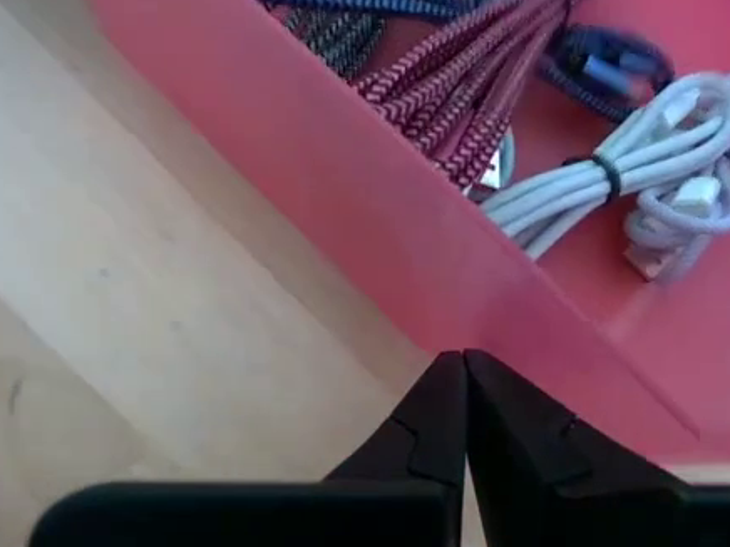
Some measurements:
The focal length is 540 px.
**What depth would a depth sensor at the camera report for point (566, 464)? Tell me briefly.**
About 0.059 m from the camera.

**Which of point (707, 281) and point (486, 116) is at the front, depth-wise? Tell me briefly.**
Point (486, 116), it seems.

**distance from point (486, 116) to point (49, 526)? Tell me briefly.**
My estimate is 0.136 m.

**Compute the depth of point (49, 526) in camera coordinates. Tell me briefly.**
0.037 m.

